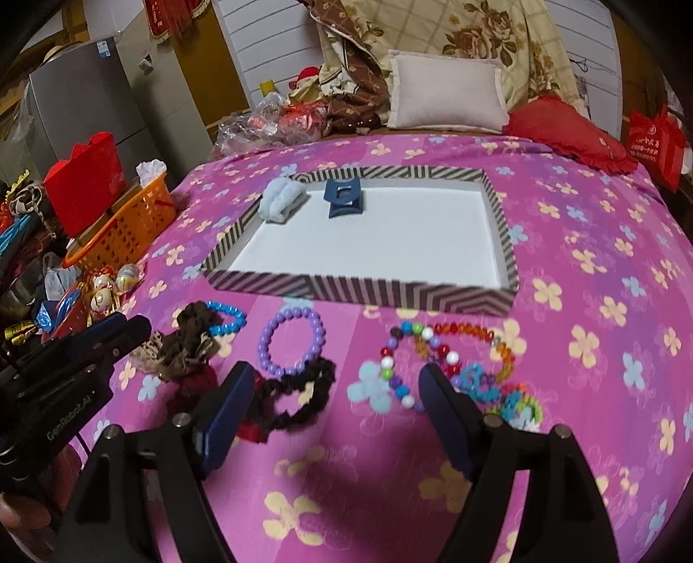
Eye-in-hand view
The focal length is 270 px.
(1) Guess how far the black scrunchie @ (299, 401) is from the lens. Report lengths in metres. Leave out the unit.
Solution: 0.194
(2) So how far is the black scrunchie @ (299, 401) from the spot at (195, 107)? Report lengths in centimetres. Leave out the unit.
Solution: 161.0
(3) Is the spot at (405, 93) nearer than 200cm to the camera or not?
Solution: Yes
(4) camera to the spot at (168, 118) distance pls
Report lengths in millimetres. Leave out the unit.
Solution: 1140
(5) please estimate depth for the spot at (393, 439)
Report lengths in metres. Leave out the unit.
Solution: 0.158
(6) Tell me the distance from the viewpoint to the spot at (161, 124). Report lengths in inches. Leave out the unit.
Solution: 46.3
